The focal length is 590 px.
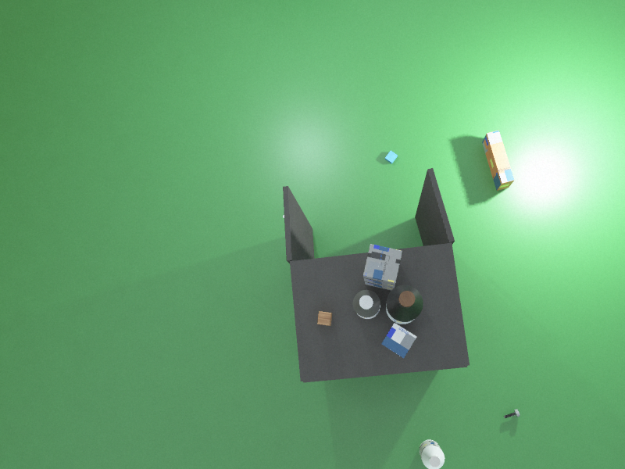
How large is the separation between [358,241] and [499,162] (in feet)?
1.73

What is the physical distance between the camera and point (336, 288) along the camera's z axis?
4.748 feet

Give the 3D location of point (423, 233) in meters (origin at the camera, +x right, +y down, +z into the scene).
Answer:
(0.355, -0.004, 1.891)

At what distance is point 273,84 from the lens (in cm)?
217.3

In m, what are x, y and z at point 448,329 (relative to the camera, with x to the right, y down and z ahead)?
(0.321, 0.224, 1.399)

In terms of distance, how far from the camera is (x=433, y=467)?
173.2 centimetres

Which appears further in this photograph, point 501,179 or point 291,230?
point 501,179

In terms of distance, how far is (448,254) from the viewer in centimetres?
143.2

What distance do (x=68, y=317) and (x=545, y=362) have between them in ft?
5.32

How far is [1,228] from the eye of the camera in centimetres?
218.7

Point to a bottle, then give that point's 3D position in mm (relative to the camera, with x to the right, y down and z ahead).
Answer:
[431,454], at (347, 640, 1726)

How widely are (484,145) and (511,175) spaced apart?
0.16m

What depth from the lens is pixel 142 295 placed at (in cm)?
208.0

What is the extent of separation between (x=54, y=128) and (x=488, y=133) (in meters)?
1.58

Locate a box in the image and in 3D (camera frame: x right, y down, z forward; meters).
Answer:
[398,340], at (0.199, 0.244, 1.369)

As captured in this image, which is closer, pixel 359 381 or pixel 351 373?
pixel 351 373

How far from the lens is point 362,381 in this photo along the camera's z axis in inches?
76.44

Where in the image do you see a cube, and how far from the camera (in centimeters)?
[324,318], 140.7 centimeters

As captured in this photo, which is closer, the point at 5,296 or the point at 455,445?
the point at 455,445

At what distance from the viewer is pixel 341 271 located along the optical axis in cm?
145.3
